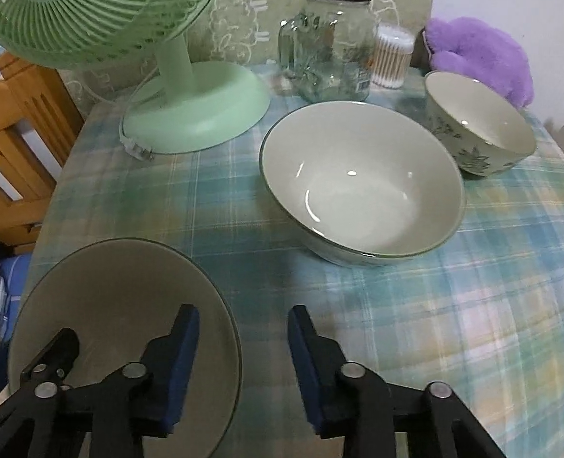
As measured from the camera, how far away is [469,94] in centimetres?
24.8

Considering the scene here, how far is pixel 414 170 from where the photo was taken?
19.3 centimetres

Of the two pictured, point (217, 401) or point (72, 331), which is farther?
point (72, 331)

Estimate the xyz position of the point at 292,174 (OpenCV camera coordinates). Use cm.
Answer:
(0.7, -3.5, 18.8)

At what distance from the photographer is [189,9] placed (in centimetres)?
15.1

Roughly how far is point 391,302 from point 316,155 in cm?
11.2

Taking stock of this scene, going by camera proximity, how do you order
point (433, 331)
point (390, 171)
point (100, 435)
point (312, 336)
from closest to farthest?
point (100, 435) < point (312, 336) < point (433, 331) < point (390, 171)

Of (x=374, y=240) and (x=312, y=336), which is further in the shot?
(x=374, y=240)

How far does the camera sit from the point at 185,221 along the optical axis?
8.84 inches

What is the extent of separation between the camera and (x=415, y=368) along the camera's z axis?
0.164 meters

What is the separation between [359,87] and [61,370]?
1.113 ft

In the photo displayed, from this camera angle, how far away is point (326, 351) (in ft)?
0.290

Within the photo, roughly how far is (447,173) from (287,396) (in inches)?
6.64

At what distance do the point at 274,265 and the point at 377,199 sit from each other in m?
0.090

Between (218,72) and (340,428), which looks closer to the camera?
(340,428)

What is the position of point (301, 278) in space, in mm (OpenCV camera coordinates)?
(13, 33, 199)

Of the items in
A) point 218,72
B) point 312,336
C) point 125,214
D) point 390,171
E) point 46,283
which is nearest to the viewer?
point 312,336

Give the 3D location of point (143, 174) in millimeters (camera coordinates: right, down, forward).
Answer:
(-128, -52, 254)

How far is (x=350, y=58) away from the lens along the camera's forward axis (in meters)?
0.249

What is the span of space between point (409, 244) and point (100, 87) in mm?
446

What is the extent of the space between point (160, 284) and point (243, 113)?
0.683ft

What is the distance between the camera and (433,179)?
18.0 centimetres

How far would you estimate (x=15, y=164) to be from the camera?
1.241 feet
